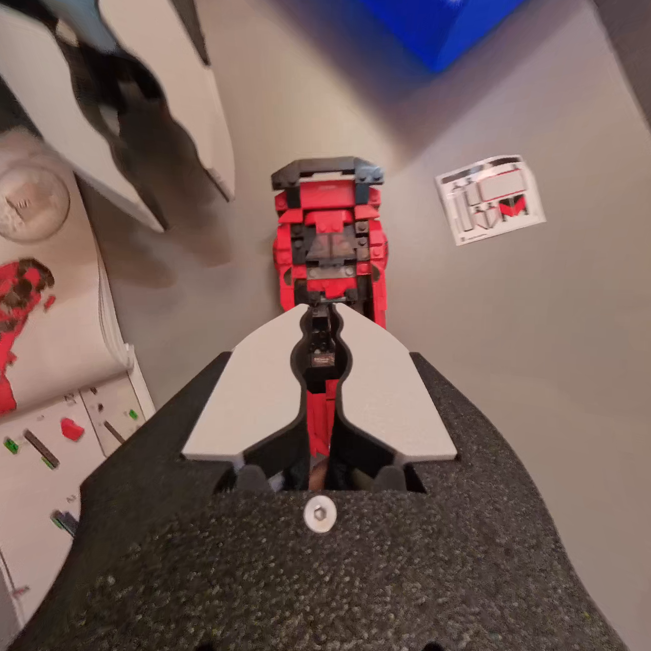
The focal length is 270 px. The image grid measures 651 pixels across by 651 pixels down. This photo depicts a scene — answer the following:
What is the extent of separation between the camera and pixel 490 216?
0.196m

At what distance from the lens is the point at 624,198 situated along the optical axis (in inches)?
7.75

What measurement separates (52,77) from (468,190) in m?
0.231

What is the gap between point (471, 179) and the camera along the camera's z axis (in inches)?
7.74

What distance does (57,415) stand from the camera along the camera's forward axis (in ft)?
0.599

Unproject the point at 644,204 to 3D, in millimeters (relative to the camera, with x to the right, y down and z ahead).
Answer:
(230, -87, 197)

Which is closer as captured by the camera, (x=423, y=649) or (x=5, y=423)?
(x=423, y=649)

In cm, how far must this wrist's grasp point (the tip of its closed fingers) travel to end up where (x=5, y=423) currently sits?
22.7

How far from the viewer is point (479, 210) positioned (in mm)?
196

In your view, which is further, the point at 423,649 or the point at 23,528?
the point at 23,528

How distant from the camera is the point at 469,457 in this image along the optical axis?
6.4 centimetres

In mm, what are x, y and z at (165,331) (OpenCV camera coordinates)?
(-111, 4, 190)

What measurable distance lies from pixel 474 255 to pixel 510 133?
0.096 m

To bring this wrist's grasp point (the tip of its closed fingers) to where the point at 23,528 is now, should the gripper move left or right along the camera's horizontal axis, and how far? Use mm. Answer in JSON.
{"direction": "left", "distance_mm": 196}

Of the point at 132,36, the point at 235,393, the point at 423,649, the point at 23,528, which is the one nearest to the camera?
the point at 423,649

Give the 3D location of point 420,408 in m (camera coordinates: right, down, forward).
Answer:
(0.026, 0.023, 0.075)

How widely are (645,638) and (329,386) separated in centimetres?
26.7

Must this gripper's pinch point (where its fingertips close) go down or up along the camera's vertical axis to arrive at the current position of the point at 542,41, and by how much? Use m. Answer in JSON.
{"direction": "up", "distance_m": 0.204}

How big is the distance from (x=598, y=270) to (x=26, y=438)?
40.9 cm

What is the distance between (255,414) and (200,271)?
0.498ft

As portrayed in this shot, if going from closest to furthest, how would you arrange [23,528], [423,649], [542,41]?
[423,649], [23,528], [542,41]

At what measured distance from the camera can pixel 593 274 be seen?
19.4 centimetres

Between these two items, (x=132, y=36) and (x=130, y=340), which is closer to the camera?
(x=132, y=36)

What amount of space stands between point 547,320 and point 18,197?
0.381 metres

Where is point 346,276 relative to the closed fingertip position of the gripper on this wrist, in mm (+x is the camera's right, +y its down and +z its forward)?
(15, -22, 29)

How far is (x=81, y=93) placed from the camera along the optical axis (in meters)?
0.121

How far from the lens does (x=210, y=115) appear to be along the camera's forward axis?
0.424ft
